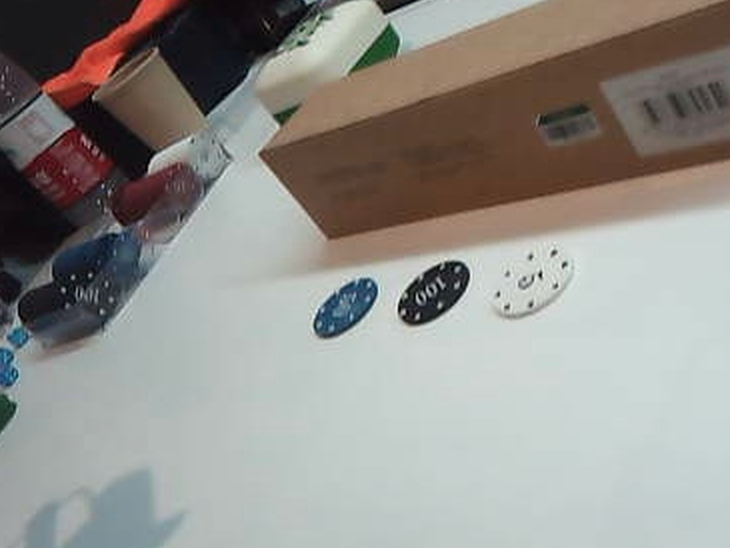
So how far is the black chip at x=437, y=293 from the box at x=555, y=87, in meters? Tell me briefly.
About 0.11 metres apart.
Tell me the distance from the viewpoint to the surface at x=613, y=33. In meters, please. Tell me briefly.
Estimated at 0.34 metres.
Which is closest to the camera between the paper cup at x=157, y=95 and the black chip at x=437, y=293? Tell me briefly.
Going with the black chip.
